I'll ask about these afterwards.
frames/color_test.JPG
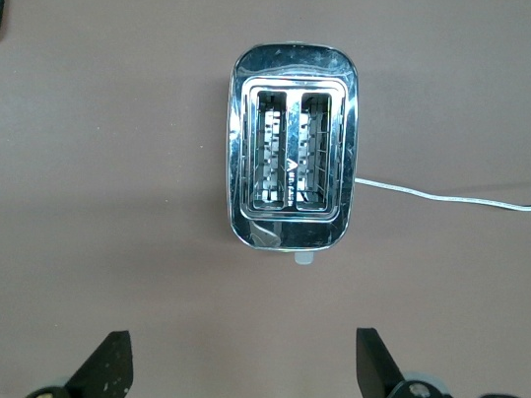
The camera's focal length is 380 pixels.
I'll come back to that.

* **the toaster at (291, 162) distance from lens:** 18.0 in
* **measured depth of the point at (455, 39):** 23.6 in
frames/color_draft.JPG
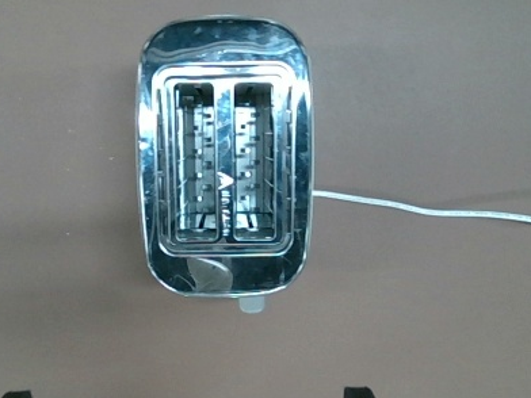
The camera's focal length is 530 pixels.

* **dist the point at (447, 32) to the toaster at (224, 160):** 13.8 in
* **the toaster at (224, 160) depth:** 18.2 in
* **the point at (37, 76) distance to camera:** 23.9 in
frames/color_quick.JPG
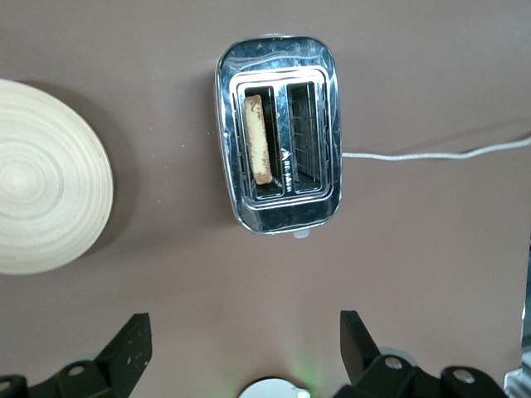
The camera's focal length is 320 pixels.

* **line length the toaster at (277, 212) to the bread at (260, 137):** 3.9 in
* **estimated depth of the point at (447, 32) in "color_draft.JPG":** 25.2 in
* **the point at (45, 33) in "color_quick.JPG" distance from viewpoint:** 18.8 in
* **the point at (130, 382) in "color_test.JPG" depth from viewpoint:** 6.1 in
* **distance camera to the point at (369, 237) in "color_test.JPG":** 25.7 in
